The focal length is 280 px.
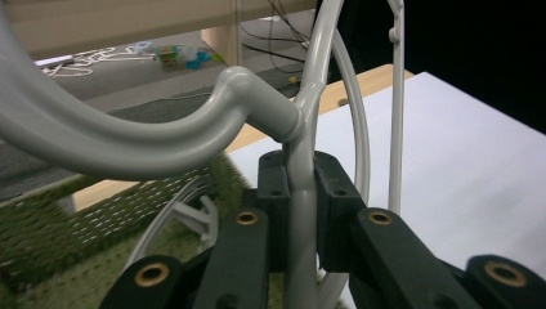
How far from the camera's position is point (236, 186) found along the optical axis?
31.5 centimetres

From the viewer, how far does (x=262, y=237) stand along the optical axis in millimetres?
65

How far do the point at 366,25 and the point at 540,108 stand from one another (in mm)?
829

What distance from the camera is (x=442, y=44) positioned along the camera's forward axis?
45.03 inches

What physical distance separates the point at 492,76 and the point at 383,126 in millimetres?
783

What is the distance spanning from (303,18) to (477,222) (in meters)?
2.03

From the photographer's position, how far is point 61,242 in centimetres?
31.6

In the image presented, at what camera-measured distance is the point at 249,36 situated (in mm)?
2167

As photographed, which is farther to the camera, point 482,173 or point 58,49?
point 58,49

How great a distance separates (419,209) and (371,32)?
4.124 ft

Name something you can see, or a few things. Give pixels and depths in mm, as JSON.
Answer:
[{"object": "basket", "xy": [39, 251], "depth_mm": 306}]

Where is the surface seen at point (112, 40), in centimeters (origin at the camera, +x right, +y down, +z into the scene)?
(-79.6, -56.6, 137.5)

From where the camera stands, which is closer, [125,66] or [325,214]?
[325,214]

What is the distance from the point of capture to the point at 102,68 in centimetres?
182.5

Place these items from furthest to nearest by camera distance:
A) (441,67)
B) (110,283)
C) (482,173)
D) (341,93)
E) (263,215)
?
(441,67) > (341,93) > (482,173) > (110,283) > (263,215)

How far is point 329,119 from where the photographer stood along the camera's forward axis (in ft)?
1.84

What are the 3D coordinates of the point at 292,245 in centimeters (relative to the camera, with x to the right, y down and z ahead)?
(0.6, 2.8, 8.6)

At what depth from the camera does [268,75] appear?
1.84m
